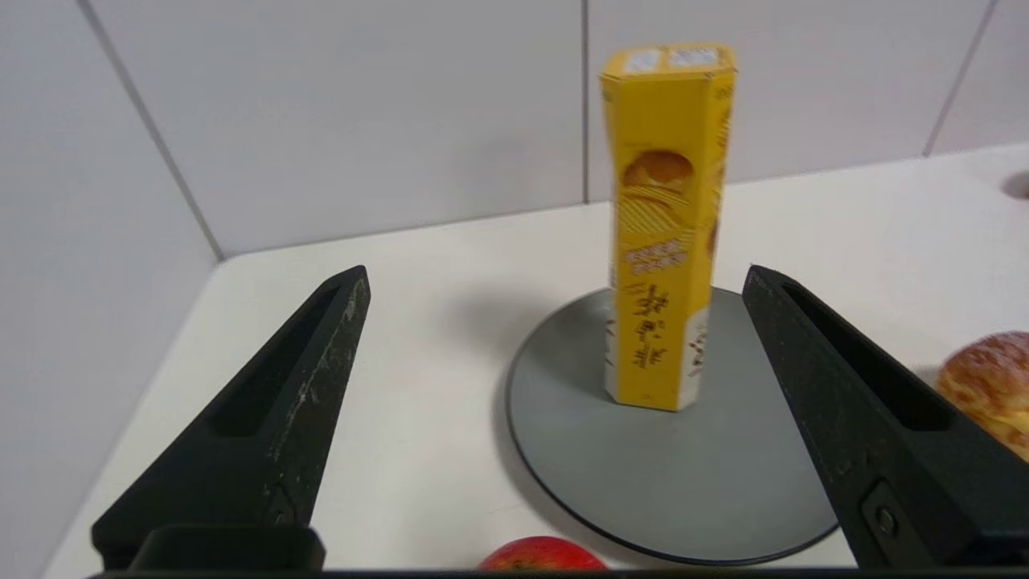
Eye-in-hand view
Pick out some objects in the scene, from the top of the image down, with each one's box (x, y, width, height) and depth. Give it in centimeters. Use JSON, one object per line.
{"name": "yellow box", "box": [601, 44, 135, 367], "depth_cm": 22.0}
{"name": "gray plate", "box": [507, 290, 330, 275], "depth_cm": 30.2}
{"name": "brown bread bun", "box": [937, 331, 92, 131], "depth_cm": 28.9}
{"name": "red apple", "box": [479, 536, 127, 34], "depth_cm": 21.7}

